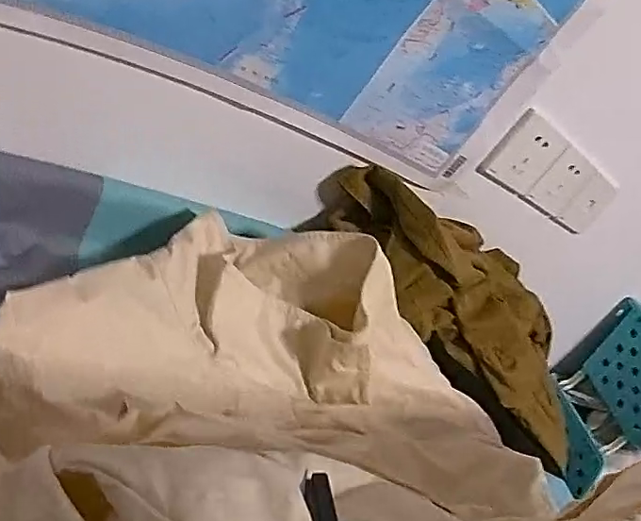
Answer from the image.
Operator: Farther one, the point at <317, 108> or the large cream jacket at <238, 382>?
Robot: the point at <317, 108>
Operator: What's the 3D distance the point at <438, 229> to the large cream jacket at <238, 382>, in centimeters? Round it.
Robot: 22 cm
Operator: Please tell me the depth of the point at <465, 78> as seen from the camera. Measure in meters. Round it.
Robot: 0.48 m
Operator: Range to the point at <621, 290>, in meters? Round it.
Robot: 0.92 m
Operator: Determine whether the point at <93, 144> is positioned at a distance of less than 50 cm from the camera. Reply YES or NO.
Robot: YES
